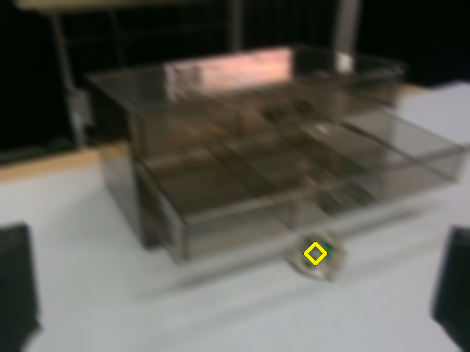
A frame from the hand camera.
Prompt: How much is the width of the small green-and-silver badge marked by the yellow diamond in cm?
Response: around 3.3 cm

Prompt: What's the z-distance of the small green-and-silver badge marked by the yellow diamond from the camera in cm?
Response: around 27.9 cm

